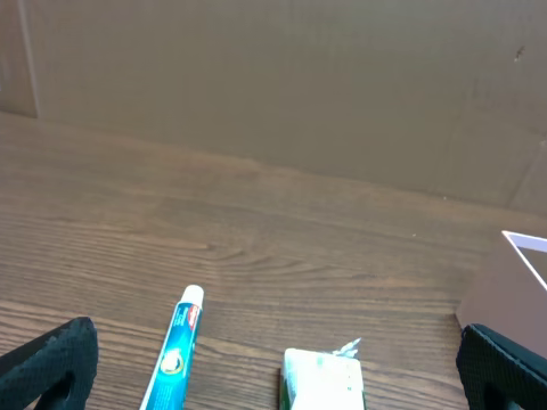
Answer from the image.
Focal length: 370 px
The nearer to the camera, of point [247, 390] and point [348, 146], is point [247, 390].
